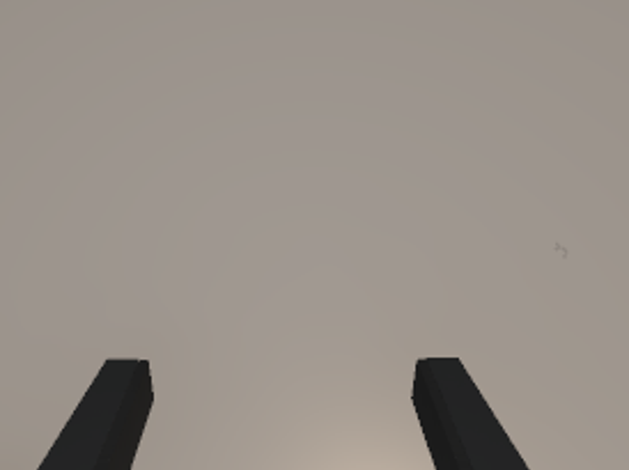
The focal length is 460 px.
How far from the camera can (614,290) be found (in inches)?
4.19

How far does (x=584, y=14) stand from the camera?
0.109 metres

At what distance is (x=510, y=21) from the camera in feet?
0.352

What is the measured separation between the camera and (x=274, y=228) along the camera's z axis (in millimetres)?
101

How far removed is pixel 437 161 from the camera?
0.104 meters

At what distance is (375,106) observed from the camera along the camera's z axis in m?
0.104

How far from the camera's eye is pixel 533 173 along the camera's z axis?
0.348 ft

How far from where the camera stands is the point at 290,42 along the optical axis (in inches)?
4.06
